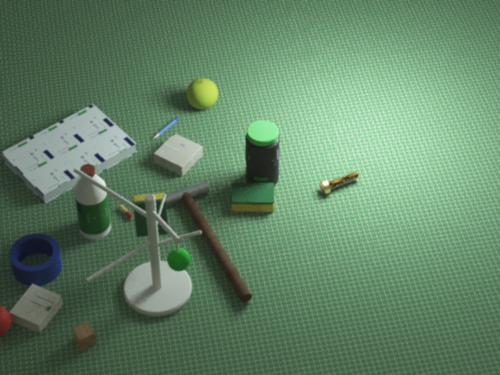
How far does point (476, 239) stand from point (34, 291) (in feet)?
3.04

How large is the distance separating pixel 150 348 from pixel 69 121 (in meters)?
0.65

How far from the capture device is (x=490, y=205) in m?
2.79

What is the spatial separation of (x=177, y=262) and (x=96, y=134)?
2.126ft

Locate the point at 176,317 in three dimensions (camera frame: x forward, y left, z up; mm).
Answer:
(2579, 146, -260)

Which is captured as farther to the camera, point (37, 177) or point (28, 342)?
point (37, 177)

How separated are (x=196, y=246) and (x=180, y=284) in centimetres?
11.9

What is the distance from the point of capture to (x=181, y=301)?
8.491ft

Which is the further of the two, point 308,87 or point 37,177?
point 308,87

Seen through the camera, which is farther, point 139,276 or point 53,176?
point 53,176

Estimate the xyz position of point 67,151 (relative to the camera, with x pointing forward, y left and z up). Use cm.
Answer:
(286.3, 40.5, 7.9)

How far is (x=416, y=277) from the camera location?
8.690ft

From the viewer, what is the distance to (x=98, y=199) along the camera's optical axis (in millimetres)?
2640

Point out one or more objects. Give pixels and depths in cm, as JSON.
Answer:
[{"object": "bottle", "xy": [91, 205], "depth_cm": 264.6}]

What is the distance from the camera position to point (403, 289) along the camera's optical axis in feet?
8.62

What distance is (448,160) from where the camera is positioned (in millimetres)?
2882

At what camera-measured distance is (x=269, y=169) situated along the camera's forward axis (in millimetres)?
2772

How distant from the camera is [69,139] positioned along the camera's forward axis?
289.0 cm
